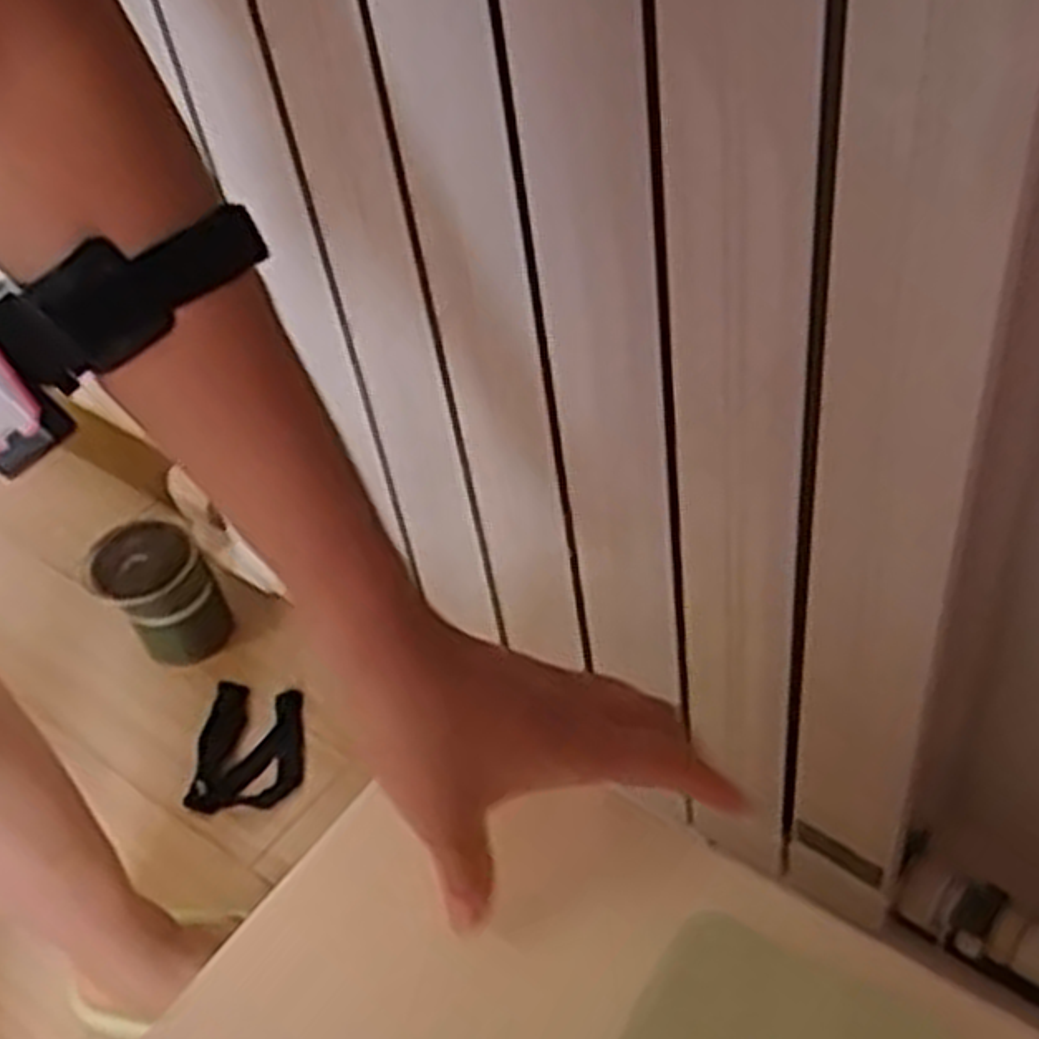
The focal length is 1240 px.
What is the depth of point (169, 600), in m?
1.037
